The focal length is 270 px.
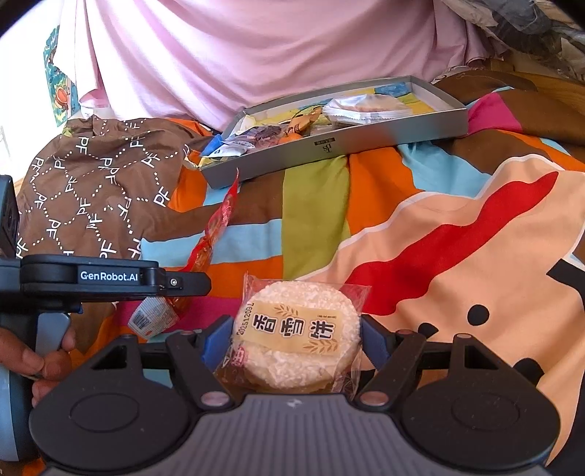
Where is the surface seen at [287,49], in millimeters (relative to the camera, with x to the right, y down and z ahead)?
(-16, -398, 420)

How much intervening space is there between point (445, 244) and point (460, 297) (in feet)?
0.170

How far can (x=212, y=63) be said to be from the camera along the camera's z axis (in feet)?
1.432

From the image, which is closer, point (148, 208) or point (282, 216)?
point (282, 216)

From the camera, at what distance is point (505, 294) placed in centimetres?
12.4

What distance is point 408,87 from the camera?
41.4cm

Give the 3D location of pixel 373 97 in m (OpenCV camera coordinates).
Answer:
(0.091, -0.183, 0.270)

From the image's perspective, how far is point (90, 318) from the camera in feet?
0.703

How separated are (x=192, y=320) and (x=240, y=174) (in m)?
0.194

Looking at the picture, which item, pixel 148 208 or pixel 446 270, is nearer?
pixel 446 270

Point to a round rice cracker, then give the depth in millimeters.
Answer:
[298,341], 122 millimeters

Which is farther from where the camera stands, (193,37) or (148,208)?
(193,37)

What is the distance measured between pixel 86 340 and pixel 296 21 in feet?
2.023

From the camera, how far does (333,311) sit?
131 millimetres

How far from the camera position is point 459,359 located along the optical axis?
0.068 m

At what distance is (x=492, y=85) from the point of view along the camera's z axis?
0.253m

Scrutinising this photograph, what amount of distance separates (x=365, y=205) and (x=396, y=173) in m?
0.046

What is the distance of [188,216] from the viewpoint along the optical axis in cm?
34.9
